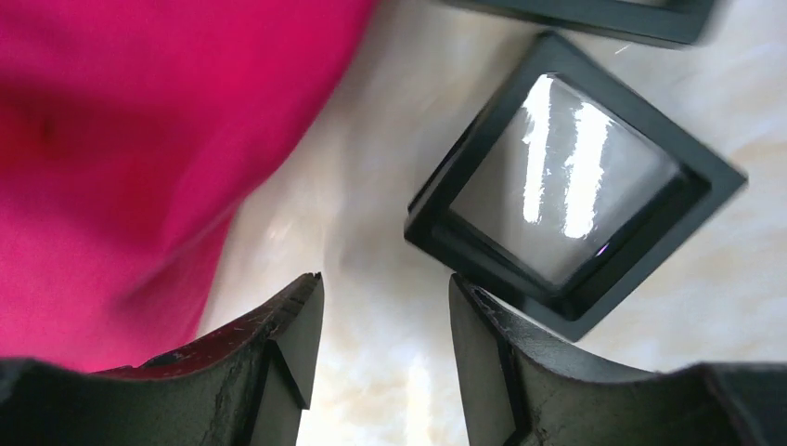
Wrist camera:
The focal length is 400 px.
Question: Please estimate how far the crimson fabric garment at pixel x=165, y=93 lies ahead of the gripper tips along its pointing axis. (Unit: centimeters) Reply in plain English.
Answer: The forward distance from the fingertips along the approach axis to the crimson fabric garment at pixel x=165, y=93 is 4.5 cm.

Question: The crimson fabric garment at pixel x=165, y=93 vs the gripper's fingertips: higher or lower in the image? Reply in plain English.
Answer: In the image, the crimson fabric garment at pixel x=165, y=93 appears higher than the gripper's fingertips.

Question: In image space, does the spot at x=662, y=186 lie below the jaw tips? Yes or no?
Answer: No.

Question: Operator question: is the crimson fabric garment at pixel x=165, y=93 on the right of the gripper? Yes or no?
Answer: No.

